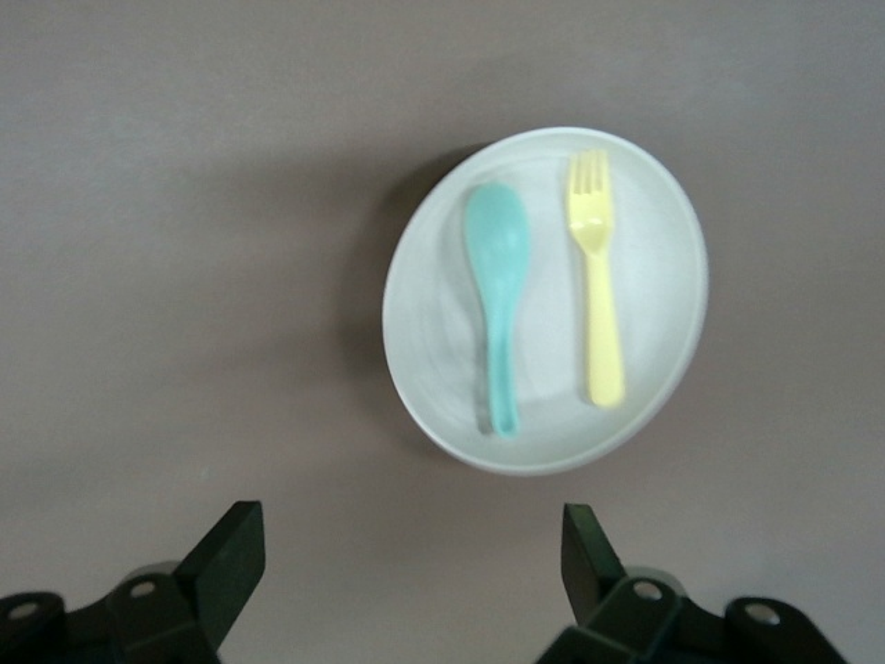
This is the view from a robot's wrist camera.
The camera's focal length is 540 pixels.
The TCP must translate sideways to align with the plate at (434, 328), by 0.3 cm to the right.
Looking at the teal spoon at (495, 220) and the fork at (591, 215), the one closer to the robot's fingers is the teal spoon.
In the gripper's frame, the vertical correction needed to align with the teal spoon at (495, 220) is 11.3 cm up.
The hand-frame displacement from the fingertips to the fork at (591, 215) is 9.3 cm to the right, 12.0 cm up and 15.4 cm forward.
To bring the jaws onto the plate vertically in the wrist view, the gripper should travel 5.5 cm up.
